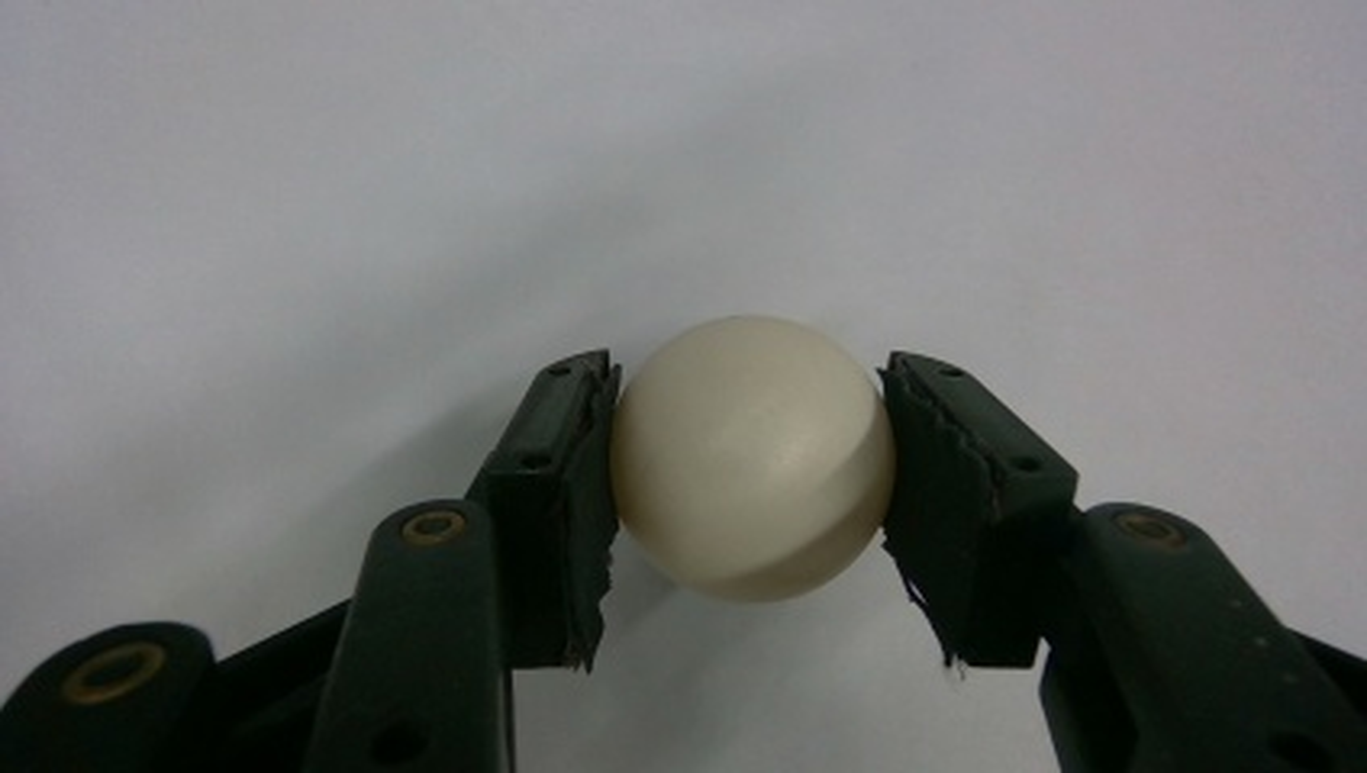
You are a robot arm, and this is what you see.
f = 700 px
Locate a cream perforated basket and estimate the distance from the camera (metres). cream perforated basket not found
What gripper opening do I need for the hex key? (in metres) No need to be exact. not in view
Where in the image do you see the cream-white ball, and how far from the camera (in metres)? (x=752, y=455), 0.08 metres
